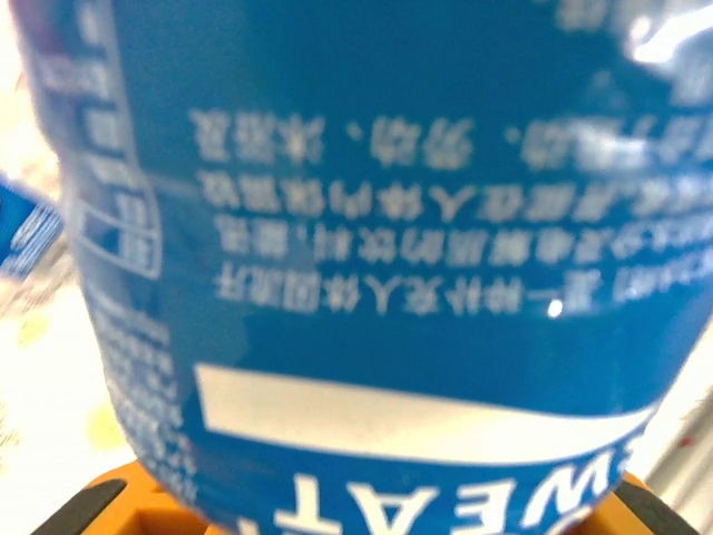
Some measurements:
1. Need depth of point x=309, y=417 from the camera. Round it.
Around 5cm.
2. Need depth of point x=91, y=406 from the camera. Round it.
Around 24cm.
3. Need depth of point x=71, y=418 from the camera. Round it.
Around 24cm.
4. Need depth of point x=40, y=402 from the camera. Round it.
Around 24cm.
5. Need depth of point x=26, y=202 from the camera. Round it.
Around 20cm.
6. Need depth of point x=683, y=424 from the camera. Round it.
Around 35cm.
